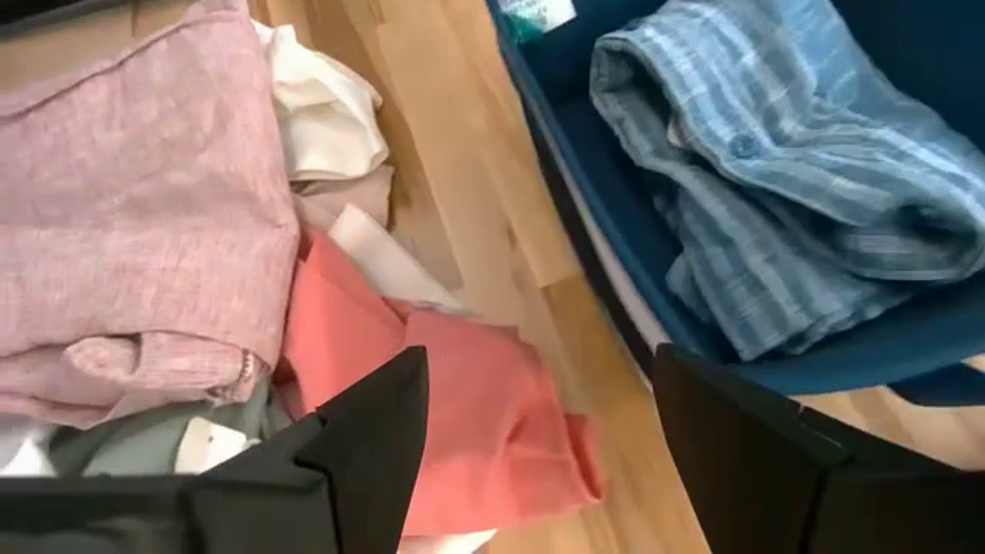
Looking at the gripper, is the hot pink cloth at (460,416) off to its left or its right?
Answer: left
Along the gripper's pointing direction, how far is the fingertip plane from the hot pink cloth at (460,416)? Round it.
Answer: approx. 4 inches
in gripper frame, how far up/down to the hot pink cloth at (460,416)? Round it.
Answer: down 3 inches
